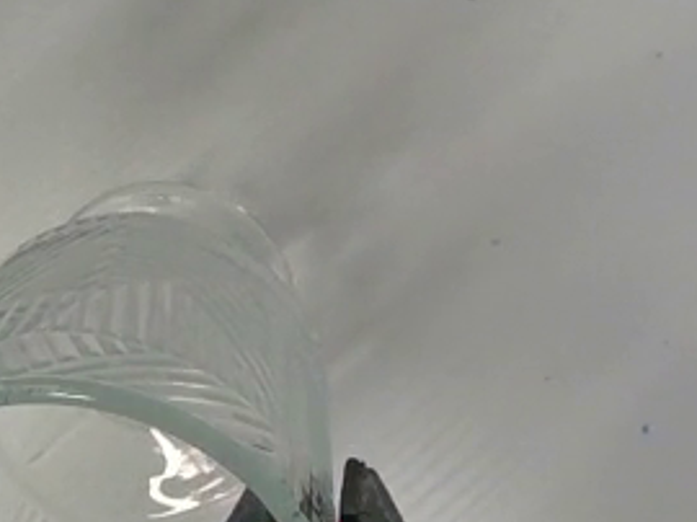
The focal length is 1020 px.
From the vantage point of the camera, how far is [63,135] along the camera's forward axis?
260mm

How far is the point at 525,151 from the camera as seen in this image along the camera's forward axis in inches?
10.38

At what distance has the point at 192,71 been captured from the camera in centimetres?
26.0

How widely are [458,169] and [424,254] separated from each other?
0.92 inches

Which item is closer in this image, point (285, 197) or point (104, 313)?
point (104, 313)

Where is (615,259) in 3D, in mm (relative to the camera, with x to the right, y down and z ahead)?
(70, 0, 266)

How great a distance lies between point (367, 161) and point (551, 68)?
0.052 metres

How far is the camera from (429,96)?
26.2 centimetres

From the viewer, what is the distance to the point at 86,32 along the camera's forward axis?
258 millimetres

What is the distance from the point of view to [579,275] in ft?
0.873

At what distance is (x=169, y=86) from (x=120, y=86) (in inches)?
0.49

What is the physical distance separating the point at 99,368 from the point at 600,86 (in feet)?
0.565

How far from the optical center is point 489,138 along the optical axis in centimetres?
26.3

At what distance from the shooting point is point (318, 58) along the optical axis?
261 mm

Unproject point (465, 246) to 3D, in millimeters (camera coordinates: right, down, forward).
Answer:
(30, -3, 265)

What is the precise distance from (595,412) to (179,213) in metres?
0.121

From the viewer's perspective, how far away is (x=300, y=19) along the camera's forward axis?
0.260 m

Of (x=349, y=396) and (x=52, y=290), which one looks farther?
(x=349, y=396)

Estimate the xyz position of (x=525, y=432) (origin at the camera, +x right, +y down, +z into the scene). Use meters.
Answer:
(0.047, 0.046, 0.268)

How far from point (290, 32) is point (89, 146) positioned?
0.192ft
